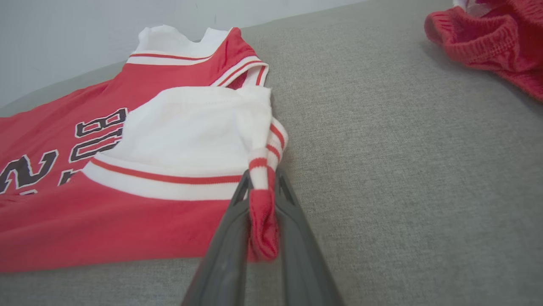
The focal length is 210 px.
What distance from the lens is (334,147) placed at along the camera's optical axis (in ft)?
0.456

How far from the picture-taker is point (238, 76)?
0.204 m

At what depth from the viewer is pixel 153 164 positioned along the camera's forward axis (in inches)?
5.52

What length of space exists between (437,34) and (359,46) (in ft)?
0.215

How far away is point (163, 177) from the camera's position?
0.433 ft

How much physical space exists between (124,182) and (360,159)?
154 millimetres

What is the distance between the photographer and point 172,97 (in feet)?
0.557

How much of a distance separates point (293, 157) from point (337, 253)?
6.5 centimetres

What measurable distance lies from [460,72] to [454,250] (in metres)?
0.146

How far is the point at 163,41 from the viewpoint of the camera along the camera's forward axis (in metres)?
0.250

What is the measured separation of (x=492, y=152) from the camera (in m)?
0.118

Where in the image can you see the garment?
(105,212)

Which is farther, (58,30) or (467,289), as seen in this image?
(58,30)

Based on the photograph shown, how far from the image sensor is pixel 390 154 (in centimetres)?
12.9

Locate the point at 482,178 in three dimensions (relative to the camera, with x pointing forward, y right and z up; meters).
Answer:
(0.111, 0.116, -0.005)

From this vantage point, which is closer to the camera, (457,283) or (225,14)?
(457,283)

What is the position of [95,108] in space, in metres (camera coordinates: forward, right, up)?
(0.231, -0.203, 0.069)
